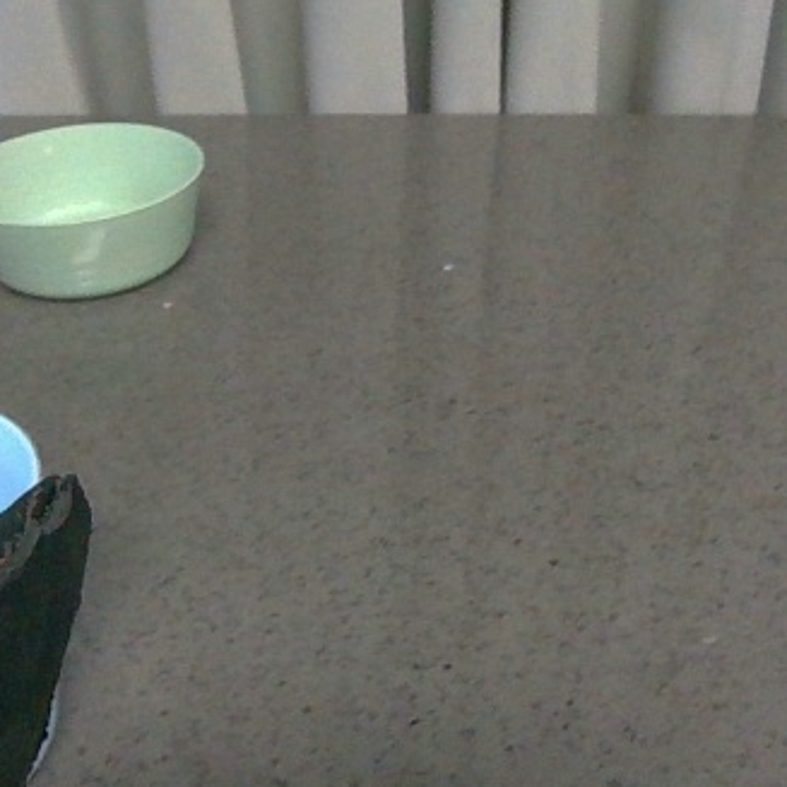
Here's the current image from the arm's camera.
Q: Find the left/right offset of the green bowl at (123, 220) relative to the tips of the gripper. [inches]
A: 4.5 to the left
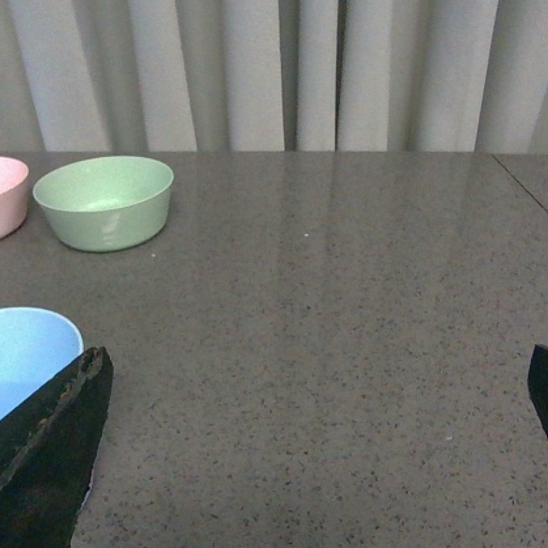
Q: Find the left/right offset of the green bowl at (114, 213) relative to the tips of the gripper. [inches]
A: 5.0 to the left
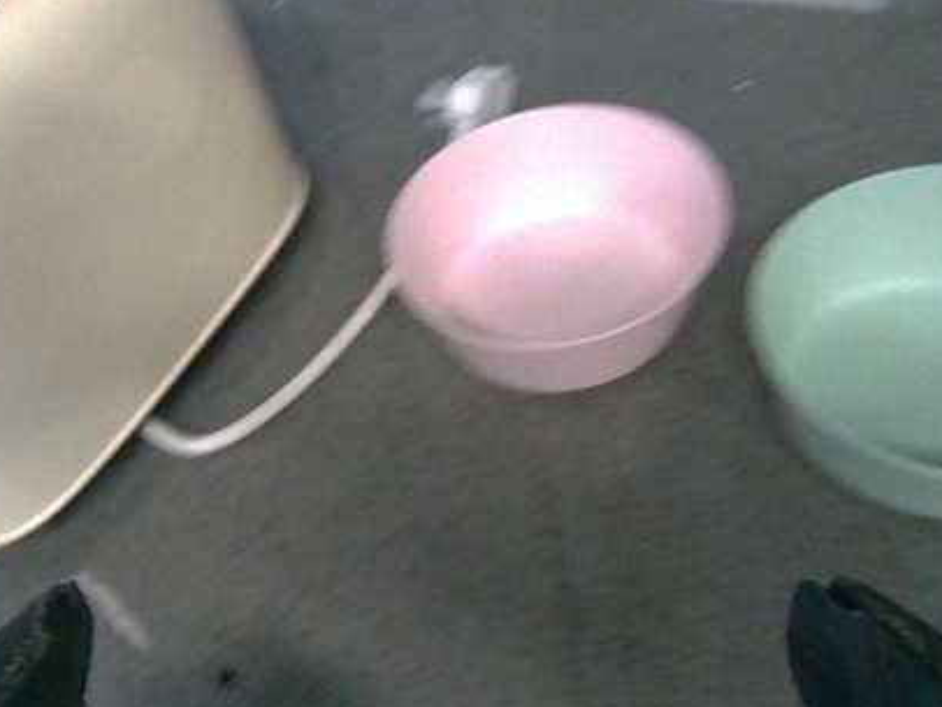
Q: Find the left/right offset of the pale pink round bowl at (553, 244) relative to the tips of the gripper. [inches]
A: 3.0 to the right
